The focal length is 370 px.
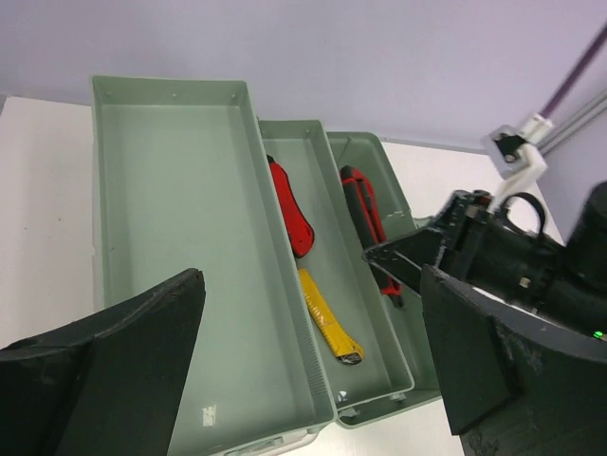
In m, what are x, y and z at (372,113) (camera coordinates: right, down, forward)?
(0.132, -0.237, 0.764)

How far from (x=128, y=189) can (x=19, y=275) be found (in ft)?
0.801

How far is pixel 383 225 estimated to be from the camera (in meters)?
0.611

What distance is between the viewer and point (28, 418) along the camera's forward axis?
0.198 feet

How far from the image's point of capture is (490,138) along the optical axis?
0.294 meters

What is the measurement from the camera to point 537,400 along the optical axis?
0.070 meters

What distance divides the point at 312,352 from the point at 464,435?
0.226 metres

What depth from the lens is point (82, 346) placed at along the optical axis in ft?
0.240

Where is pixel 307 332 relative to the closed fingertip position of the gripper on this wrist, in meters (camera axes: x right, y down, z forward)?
(-0.002, 0.073, 0.177)

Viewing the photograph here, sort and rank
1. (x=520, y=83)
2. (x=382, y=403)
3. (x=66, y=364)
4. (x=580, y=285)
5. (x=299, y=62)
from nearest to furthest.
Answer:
(x=66, y=364) < (x=580, y=285) < (x=382, y=403) < (x=299, y=62) < (x=520, y=83)

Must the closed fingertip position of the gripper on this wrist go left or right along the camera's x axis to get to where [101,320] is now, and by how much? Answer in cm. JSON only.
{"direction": "left", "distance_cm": 5.2}

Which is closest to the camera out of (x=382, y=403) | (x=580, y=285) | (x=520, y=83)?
(x=580, y=285)

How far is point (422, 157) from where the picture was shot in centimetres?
82.8

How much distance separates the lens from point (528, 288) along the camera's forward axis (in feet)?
0.917

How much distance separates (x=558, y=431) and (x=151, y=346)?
0.311 feet

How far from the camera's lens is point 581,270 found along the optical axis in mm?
245

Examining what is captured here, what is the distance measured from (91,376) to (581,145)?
108.0 centimetres

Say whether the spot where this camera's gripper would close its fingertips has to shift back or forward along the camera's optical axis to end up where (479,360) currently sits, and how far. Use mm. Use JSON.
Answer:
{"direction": "back", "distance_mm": 54}

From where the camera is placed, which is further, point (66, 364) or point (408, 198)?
point (408, 198)

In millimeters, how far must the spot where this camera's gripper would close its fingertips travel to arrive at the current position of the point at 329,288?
319

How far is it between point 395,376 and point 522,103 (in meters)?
0.689

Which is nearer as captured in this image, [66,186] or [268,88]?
[66,186]

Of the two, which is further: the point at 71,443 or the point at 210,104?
the point at 210,104

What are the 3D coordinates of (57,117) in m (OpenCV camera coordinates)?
(-0.412, -0.182, 0.601)

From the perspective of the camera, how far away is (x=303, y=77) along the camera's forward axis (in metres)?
0.655

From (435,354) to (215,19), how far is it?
56.7 centimetres

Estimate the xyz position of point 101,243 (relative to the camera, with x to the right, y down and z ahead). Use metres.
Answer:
(-0.174, 0.013, 0.308)
